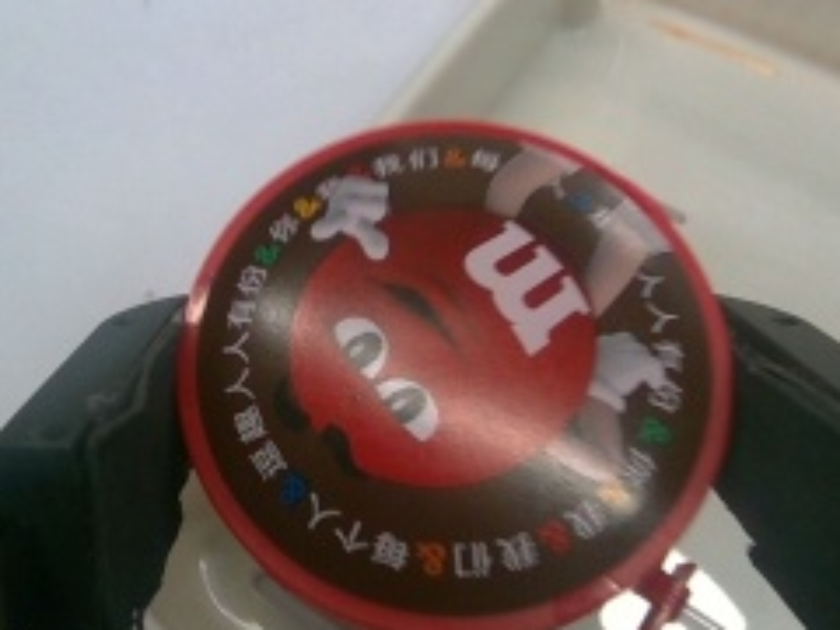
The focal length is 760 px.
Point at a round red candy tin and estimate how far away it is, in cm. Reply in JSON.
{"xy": [456, 358], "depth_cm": 8.2}
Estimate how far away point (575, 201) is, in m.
0.088
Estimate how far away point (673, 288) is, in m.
0.085
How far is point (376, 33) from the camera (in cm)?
21.7
